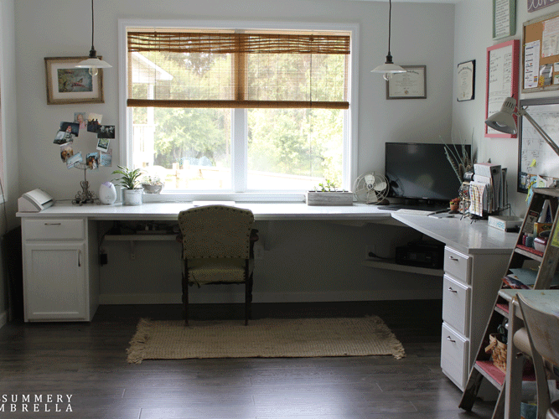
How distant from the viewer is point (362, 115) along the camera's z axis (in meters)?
4.77

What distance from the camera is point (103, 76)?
4.59 meters

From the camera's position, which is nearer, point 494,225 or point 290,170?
point 494,225

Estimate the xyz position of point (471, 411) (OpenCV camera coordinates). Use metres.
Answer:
(0.94, 0.99, 3.01)

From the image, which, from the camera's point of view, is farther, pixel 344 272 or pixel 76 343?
pixel 344 272

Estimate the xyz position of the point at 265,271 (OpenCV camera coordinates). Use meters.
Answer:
(-0.11, 0.48, 4.83)

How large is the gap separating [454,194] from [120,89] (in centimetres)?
256

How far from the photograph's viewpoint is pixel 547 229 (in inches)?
106

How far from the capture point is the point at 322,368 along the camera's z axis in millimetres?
3530

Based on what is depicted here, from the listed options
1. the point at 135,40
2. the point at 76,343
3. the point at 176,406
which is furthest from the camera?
the point at 135,40

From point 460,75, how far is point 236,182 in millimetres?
1883

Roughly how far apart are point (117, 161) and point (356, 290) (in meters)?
2.11

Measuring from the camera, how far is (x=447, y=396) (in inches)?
124

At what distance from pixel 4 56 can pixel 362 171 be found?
2716 millimetres

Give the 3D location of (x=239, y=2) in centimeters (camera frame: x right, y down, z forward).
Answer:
(-30, -155, 458)

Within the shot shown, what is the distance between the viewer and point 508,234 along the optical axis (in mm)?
3303

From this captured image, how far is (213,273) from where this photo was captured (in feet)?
13.4

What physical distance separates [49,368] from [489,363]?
2379 mm

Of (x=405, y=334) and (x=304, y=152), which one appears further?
(x=304, y=152)

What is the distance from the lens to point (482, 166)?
3.69 meters

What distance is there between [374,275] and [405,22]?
6.53 feet

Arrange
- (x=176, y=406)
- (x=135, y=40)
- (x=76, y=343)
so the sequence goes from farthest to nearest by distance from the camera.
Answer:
(x=135, y=40) > (x=76, y=343) > (x=176, y=406)

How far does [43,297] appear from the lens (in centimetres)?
421
